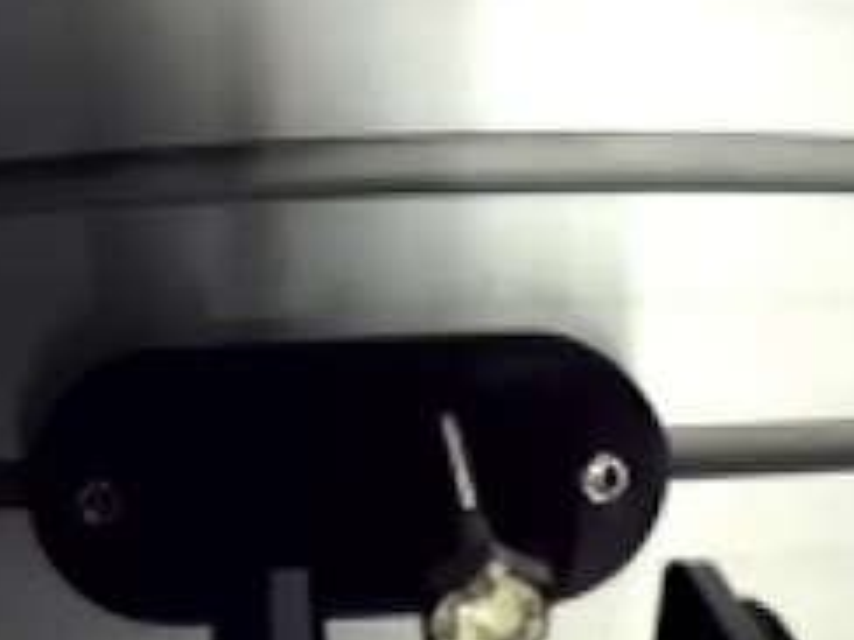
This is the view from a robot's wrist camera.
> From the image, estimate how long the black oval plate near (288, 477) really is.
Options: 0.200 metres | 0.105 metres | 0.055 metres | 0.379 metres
0.105 metres
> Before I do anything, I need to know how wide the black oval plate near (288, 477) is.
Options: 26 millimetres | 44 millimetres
44 millimetres
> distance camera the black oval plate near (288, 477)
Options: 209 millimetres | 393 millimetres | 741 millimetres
209 millimetres
